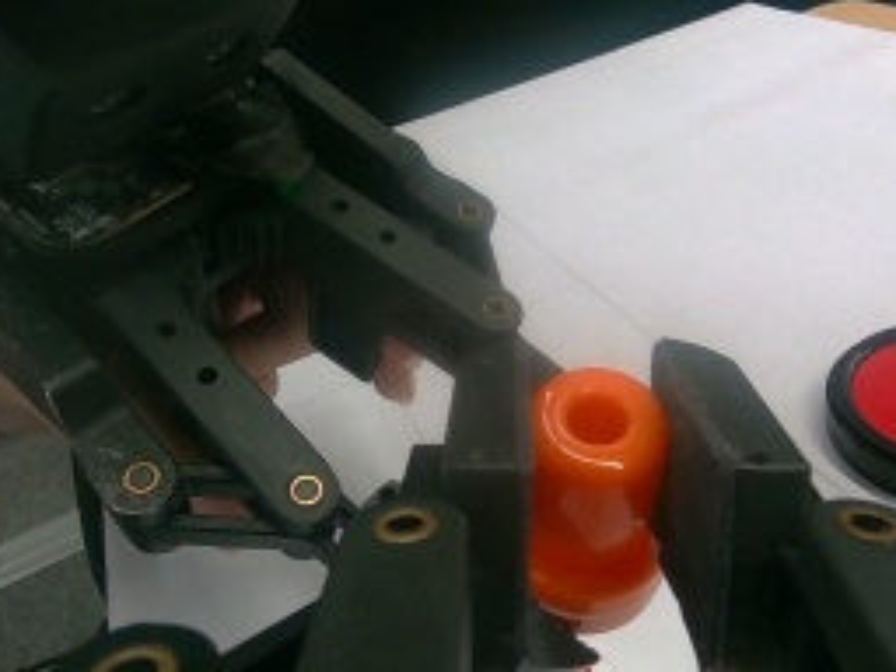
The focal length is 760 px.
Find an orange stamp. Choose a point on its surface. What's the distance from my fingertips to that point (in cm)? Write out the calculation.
Where the fingertips would meet: at (583, 407), depth: about 11.2 cm
Orange stamp: at (593, 498), depth: about 8.2 cm
Ahead = object depth - fingertip depth = 8.2 - 11.2 = -3.0 cm
Right of the fingertips: about -0.1 cm
Down from the fingertips: about 0.8 cm
Straight-line distance = sqrt(ahead^2 + right^2 + down^2) = sqrt((-3.0)^2 + (-0.1)^2 + 0.8^2) = 3.1 cm
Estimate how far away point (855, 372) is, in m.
0.230
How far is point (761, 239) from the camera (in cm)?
32.0
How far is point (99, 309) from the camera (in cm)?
11.4
